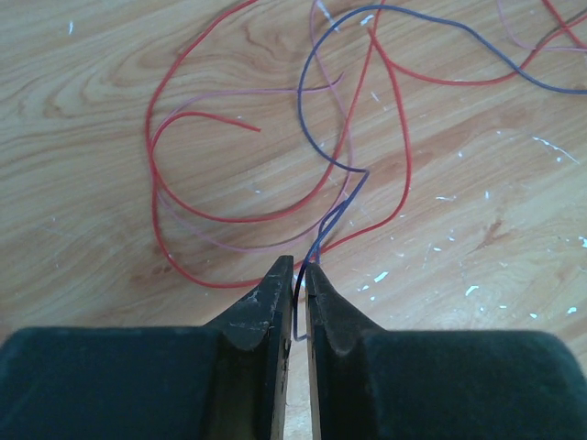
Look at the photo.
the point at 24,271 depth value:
185 mm.
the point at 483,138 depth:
218 mm.
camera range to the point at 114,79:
194 mm.
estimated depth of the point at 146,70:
196 mm.
